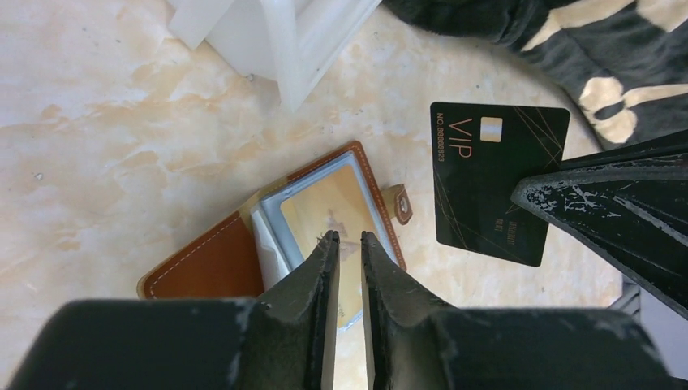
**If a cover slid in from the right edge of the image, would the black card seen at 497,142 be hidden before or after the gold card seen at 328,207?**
Before

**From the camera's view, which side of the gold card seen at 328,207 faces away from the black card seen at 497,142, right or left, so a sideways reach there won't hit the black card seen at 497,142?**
Left

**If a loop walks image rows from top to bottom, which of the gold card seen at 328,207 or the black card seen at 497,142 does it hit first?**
The black card

